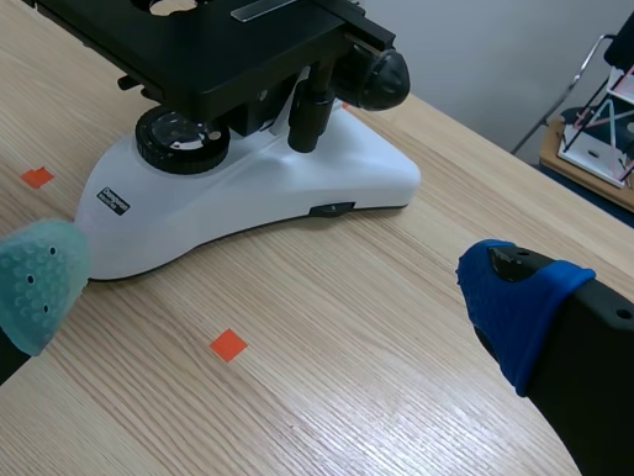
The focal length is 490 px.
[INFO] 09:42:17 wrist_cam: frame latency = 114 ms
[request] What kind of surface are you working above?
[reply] You can see a light wood-grain tabletop with a few small orange-red squares on it.
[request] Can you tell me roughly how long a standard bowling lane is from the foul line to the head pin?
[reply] It is 60 feet, or about 18.3 metres, from the foul line to the head pin.
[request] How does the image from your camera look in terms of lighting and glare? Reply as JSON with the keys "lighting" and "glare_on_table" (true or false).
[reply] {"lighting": "bright enough to see clearly", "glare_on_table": true}
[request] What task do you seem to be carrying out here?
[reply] Possibly handling or operating a microscope
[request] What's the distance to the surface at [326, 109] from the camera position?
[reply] 32.4 cm.
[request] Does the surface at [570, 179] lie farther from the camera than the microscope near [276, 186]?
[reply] Yes.
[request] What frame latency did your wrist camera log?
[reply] The logged frame latency was 114 ms.
